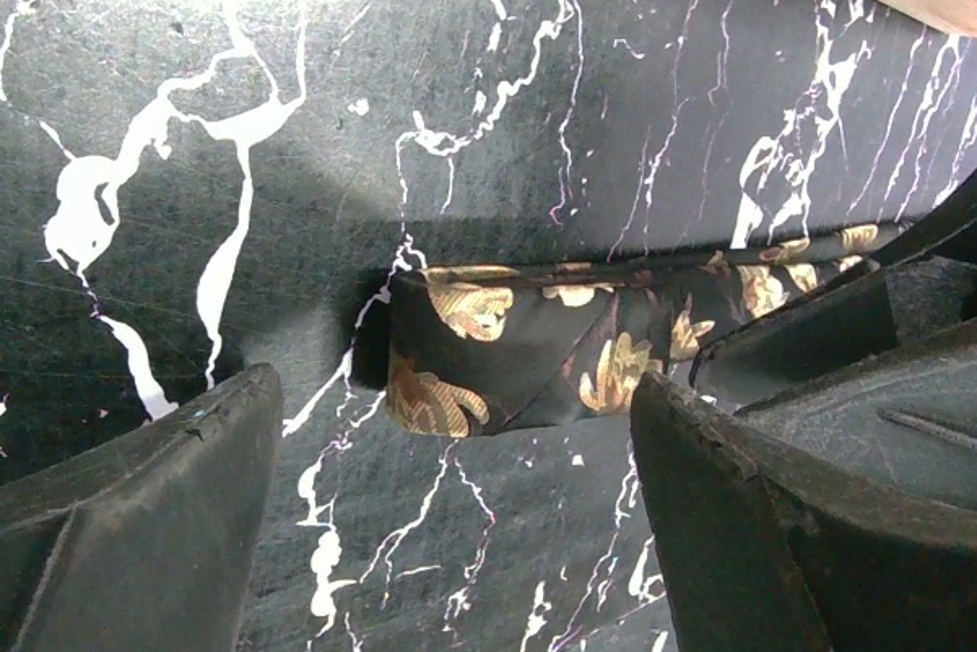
Q: Sighting down the gripper, is the fabric near [527, 345] within 3.2cm of that line? (Y/N)
A: Y
Q: how far ahead of the gripper tips is the fabric near [527, 345] along its axis
A: 1.1cm
